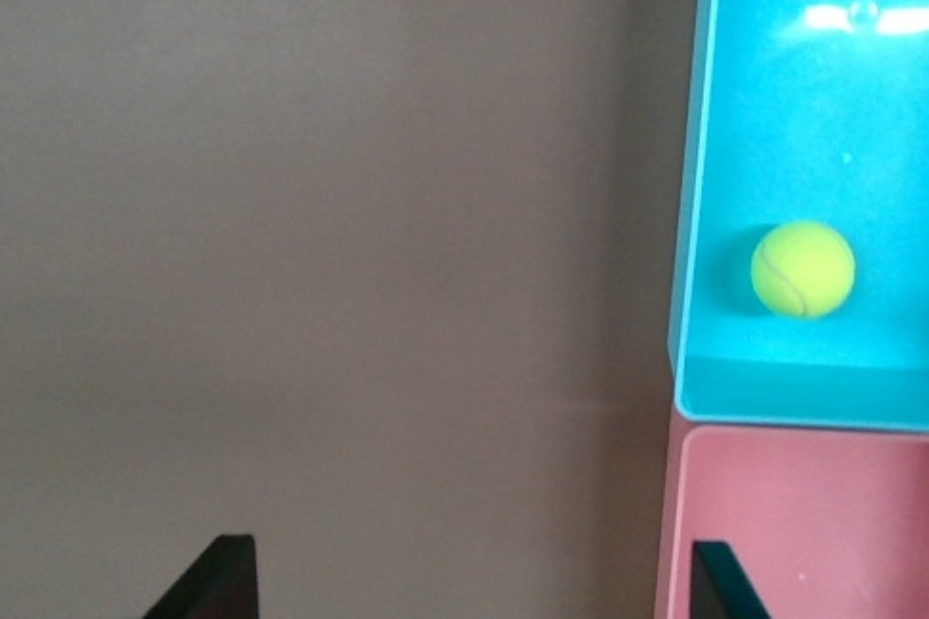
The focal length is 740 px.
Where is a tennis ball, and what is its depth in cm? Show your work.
Pixel: (801, 260)
Endpoints: (752, 270), (853, 270)
Size in pixels = 853 - 752 = 101 px
Physical size ≈ 6.3 cm
Depth = focal length × physical size / size in pixels = 740 × 6.3 / 101 = 46.2 cm
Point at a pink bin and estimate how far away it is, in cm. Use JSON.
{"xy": [899, 543], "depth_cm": 57.2}
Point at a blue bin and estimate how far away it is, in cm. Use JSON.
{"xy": [916, 41], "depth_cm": 49.8}
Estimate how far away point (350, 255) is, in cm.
54.1
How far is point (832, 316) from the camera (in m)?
0.539
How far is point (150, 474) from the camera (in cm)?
58.2
